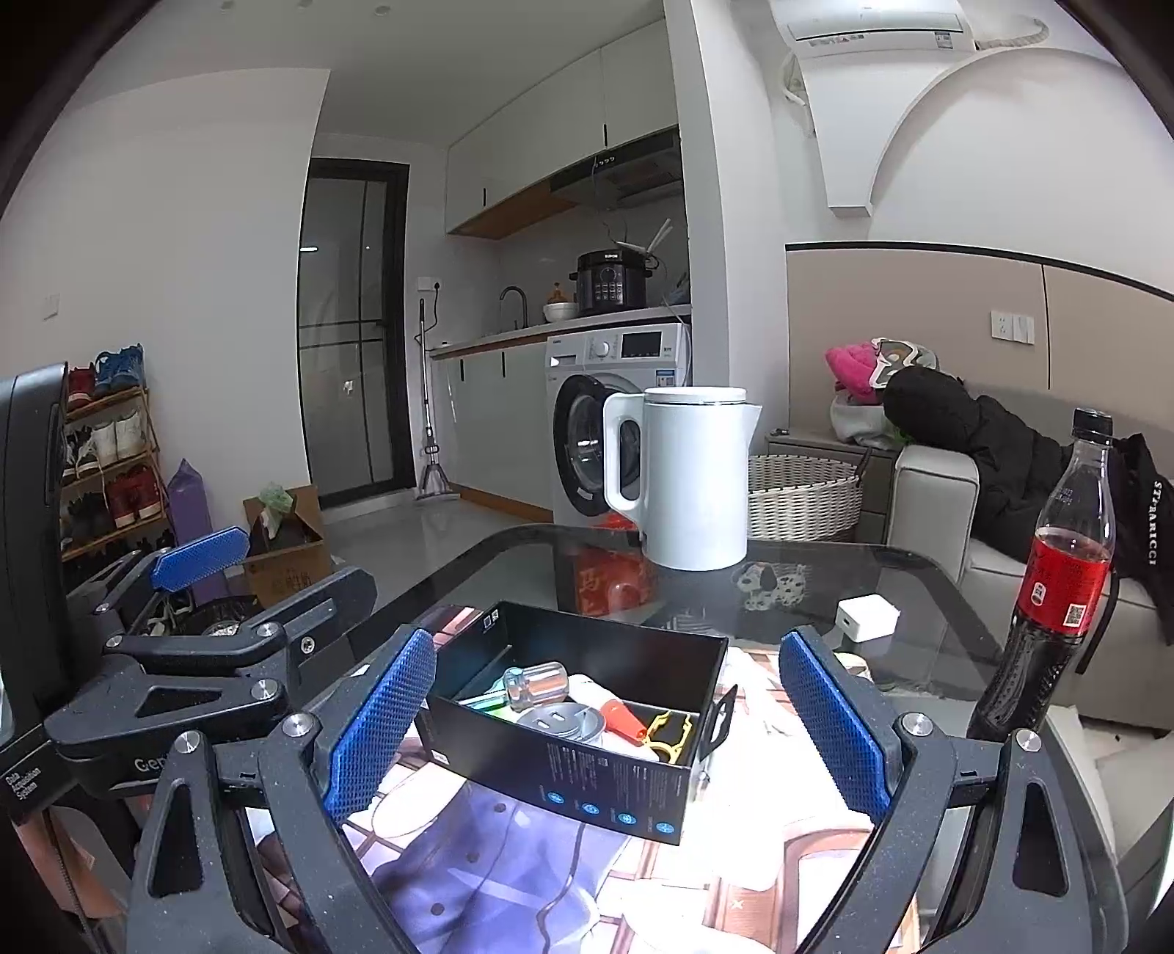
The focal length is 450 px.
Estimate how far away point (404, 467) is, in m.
2.501
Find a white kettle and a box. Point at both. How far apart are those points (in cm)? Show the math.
White kettle: pixel (687, 511), depth ≈ 54.5 cm
Box: pixel (662, 671), depth ≈ 30.0 cm
Gap across the image ≈ 12.5 cm
Depth gap = 54.5 - 30.0 = 24.5 cm
Straight-line distance = √(gap across the image² + depth gap²) = √(12.5² + 24.5²) = 27.5 cm
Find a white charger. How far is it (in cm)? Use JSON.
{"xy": [866, 617], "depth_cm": 37.4}
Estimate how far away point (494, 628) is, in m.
0.329
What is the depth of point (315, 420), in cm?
207.4
